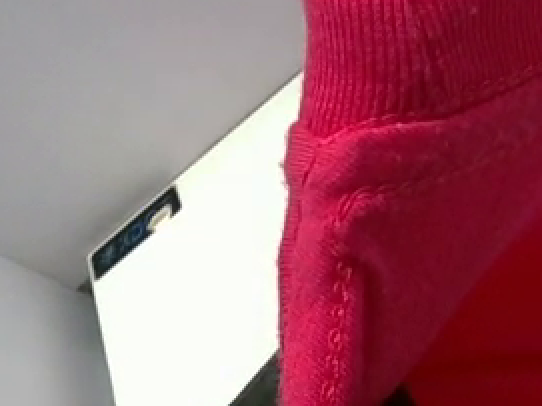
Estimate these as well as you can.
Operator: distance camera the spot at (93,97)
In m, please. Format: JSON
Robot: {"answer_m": 0.658}
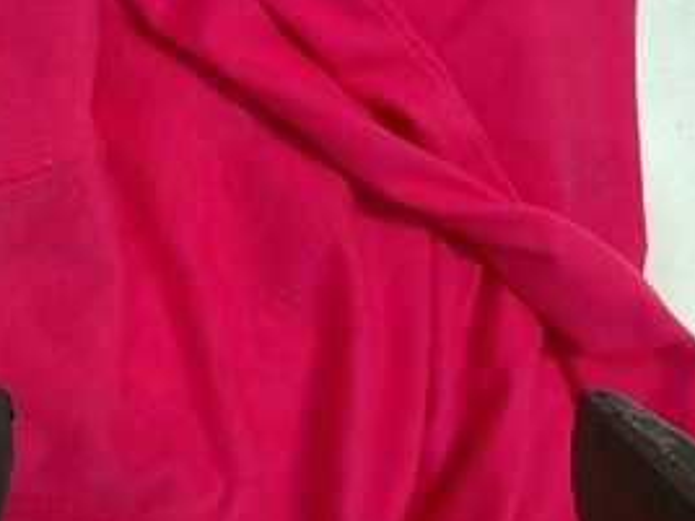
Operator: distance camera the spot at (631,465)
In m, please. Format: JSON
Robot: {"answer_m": 0.119}
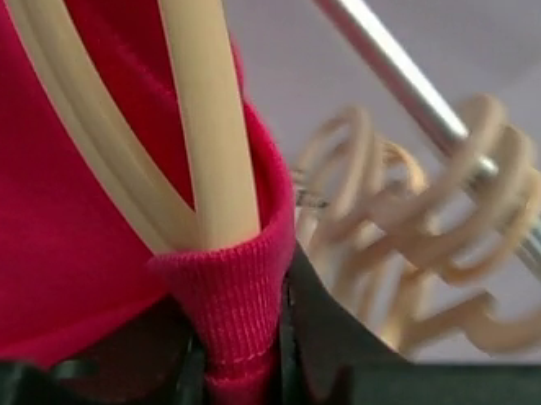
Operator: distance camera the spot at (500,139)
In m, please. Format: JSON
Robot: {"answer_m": 0.280}
